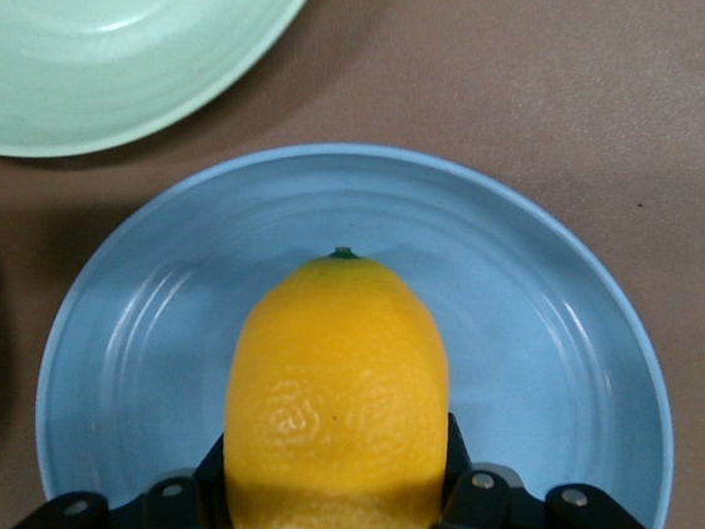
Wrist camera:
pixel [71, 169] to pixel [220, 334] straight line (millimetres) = 77
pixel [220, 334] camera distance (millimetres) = 172
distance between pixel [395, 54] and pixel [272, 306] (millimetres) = 87
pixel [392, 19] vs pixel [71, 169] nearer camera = pixel [392, 19]
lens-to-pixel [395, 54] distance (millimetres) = 150
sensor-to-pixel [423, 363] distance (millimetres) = 121
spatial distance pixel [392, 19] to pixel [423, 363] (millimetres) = 104
